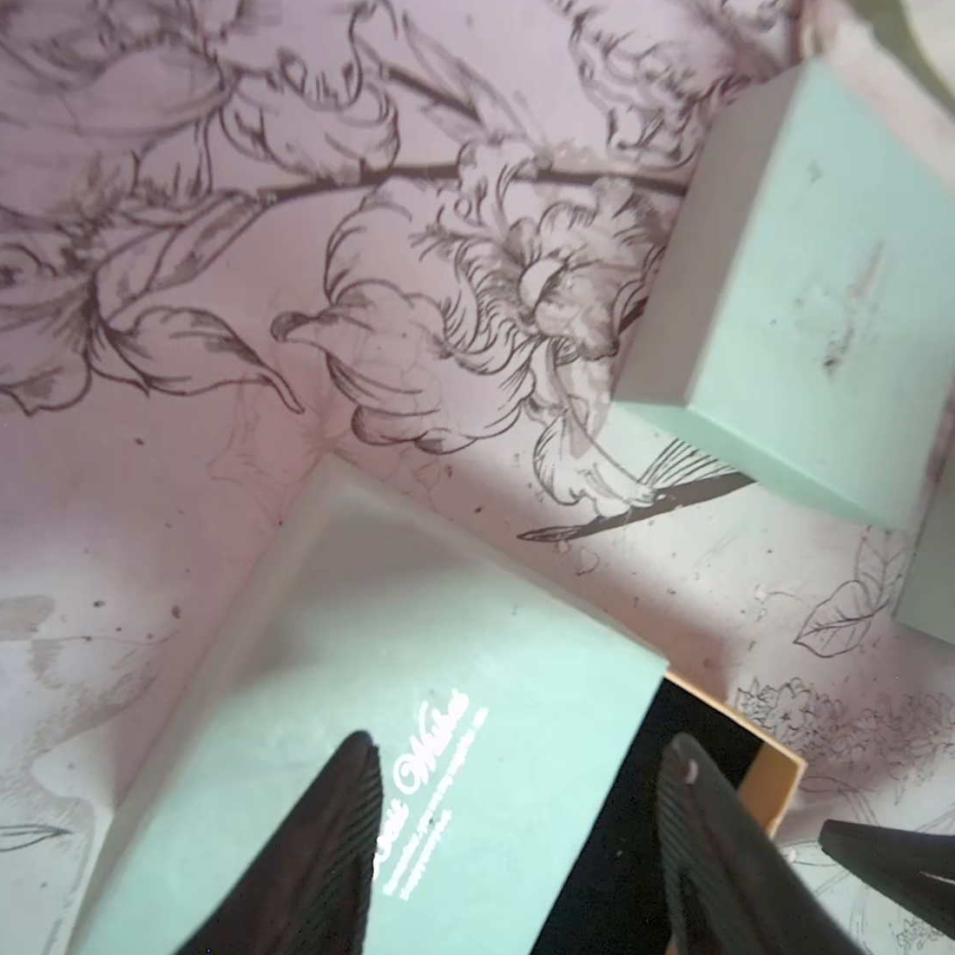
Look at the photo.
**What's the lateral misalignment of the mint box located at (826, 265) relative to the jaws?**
3.2 in right.

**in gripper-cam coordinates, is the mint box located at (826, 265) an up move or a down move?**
Up.

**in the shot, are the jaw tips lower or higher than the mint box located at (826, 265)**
Lower.

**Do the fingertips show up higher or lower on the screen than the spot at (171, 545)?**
Lower.

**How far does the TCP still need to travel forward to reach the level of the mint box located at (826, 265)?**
Around 3.8 in.

